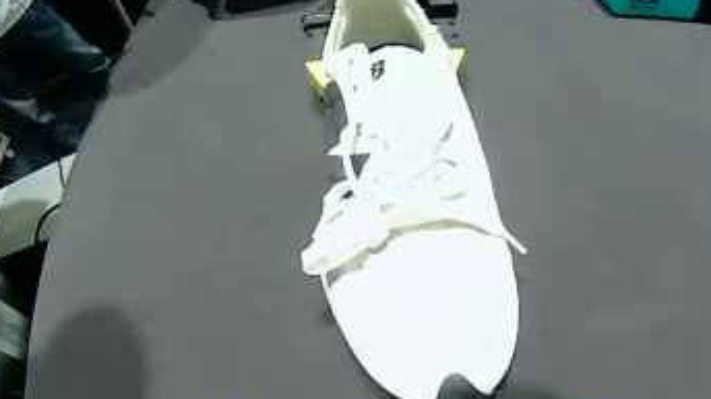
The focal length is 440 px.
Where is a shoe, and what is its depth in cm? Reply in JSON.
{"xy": [410, 257], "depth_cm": 20.6}
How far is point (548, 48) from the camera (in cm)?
37.5
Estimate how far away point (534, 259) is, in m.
0.272
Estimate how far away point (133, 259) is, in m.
0.294
